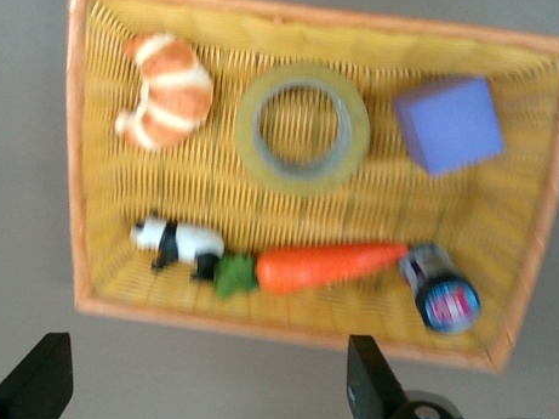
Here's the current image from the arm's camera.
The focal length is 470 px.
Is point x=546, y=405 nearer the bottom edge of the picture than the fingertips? yes
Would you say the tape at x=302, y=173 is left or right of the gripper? right
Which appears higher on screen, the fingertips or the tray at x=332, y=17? the tray at x=332, y=17
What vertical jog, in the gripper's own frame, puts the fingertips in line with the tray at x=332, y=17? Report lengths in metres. 0.170 up
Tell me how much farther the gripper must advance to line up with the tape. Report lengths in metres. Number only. 0.252
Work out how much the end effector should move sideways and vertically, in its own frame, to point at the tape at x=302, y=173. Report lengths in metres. 0.065 right / 0.051 up
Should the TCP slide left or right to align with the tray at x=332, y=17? right
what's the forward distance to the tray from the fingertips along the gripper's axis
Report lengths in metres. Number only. 0.200
